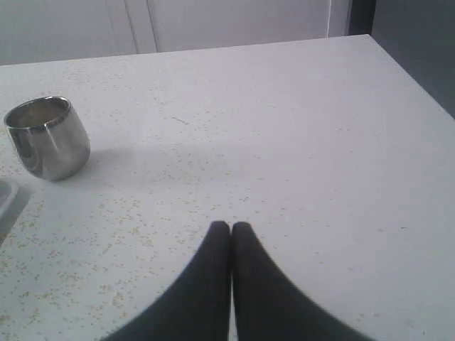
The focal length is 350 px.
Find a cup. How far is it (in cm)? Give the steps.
Pixel: (48, 138)
Edges: (32, 100), (68, 178)
Span in pixels = √((68 − 32)² + (178 − 100)²) = 86 px
True span ≈ 9.8 cm
Depth = focal length × true span / span in pixels = 350 × 9.8 / 86 = 39.9 cm
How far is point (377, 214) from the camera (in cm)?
34.9
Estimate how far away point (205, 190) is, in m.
0.389
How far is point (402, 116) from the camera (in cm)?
48.4
